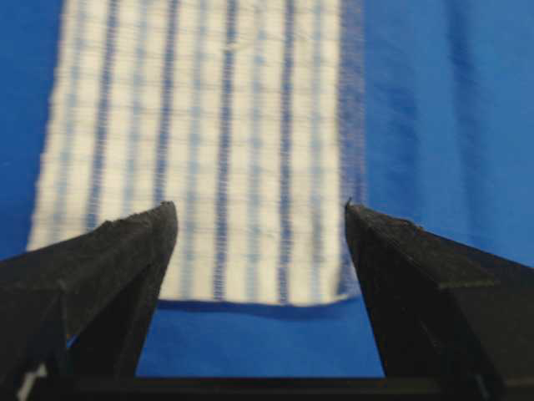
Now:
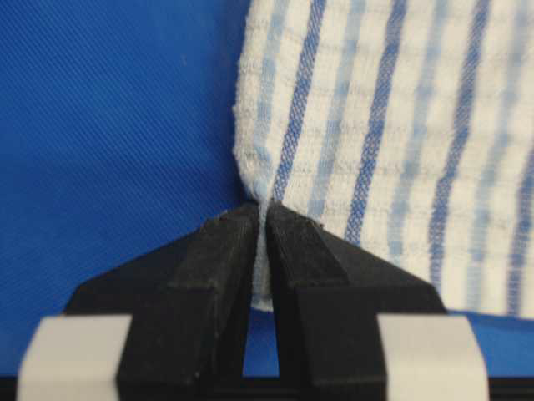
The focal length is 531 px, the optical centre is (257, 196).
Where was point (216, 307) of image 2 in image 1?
on the gripper
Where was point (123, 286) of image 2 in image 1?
on the gripper
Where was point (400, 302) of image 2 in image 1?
on the gripper
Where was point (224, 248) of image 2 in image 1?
on the gripper
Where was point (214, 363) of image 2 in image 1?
on the gripper
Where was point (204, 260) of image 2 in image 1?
on the gripper
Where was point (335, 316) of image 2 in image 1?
on the gripper
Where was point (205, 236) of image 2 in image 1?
on the gripper
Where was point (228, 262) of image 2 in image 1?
on the gripper
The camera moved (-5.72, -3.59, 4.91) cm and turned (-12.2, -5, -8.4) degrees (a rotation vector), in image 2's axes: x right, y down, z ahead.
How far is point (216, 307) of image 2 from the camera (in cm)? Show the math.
In image 1: it moves with the camera, so can't triangulate
Estimated depth ≈ 8.2 cm
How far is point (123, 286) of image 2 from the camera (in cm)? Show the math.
In image 1: it moves with the camera, so can't triangulate
Estimated depth ≈ 8.9 cm
